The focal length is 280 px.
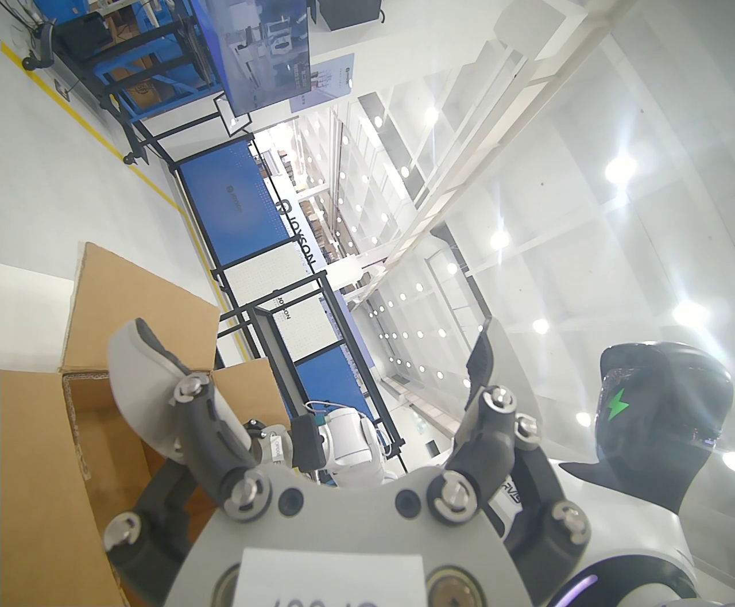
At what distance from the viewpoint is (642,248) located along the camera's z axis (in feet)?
12.54

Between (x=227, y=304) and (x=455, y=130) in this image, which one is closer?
(x=227, y=304)

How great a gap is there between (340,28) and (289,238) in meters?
2.41

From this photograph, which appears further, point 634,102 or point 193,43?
point 634,102

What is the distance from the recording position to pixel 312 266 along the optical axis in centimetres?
352.3

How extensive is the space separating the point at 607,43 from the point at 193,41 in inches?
194.44

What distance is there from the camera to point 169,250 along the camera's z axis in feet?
7.80

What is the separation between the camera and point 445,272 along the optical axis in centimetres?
580.7

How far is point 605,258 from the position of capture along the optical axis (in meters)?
3.88

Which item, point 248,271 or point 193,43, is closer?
point 193,43

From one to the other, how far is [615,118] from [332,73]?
3.74m

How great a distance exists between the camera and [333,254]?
5.91 metres

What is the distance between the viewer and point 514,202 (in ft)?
14.53

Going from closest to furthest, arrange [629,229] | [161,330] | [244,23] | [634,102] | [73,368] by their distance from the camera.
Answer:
[73,368] < [161,330] < [244,23] < [634,102] < [629,229]

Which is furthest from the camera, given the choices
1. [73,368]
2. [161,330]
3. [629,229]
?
[629,229]

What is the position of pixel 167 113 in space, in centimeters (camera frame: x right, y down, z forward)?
(-187.5, -199.3, 266.1)

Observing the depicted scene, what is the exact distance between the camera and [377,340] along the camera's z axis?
21.050ft

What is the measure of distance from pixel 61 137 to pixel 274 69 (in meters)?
1.65

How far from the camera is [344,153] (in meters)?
5.48

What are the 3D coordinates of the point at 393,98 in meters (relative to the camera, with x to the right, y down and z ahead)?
(0.706, -3.506, 4.462)

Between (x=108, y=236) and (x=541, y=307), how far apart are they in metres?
5.37

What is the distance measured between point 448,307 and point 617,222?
9.817 ft

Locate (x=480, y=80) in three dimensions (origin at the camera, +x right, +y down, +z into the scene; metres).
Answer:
(2.002, -3.534, 4.055)
